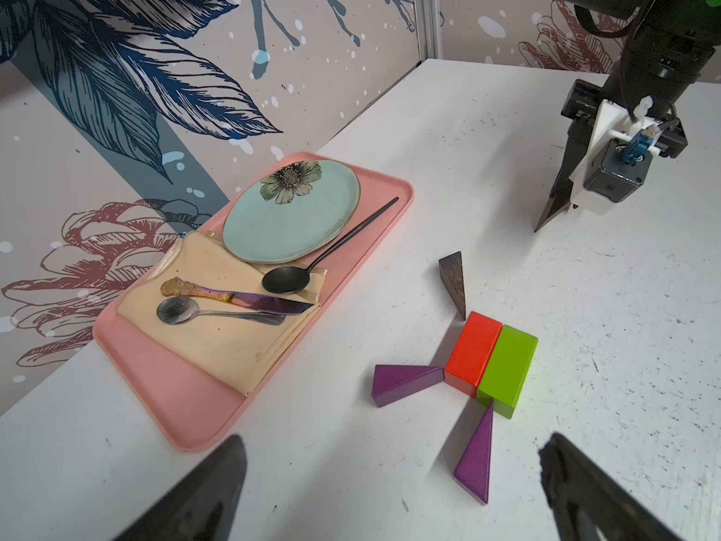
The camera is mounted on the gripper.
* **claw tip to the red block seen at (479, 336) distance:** 0.189 meters.
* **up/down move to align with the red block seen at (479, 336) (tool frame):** Down 0.081 meters.
